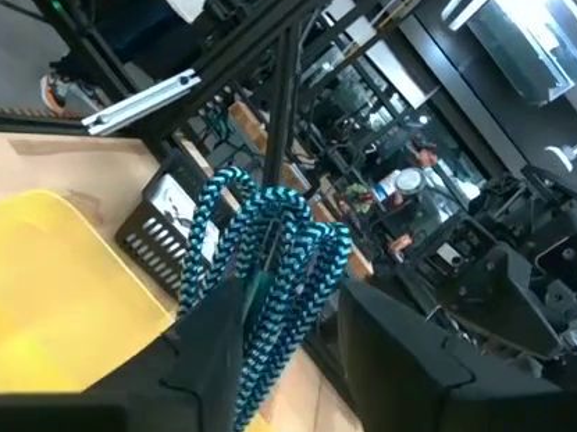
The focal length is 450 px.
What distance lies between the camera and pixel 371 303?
0.091 meters

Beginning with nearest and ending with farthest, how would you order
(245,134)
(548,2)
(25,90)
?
(245,134), (25,90), (548,2)

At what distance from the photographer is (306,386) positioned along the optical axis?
0.504 meters

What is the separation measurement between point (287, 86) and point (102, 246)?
0.364 metres

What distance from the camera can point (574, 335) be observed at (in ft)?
1.090

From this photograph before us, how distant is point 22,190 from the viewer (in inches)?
12.09

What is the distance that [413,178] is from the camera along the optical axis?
2569mm

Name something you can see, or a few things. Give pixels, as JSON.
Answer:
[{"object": "teal cord", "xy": [263, 263]}]

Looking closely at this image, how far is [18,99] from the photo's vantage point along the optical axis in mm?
2025

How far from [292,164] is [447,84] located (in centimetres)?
267.6

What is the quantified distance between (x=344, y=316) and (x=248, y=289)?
22 mm

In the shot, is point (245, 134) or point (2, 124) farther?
point (245, 134)

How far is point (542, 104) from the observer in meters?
3.750

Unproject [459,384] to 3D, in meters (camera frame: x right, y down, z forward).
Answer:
(0.023, 0.022, 0.061)

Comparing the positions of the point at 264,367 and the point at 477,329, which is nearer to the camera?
the point at 264,367

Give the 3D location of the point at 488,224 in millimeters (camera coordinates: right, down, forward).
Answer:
(152, 7, 357)

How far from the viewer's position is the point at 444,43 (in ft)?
12.408

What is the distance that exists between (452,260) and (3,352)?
28.0 centimetres
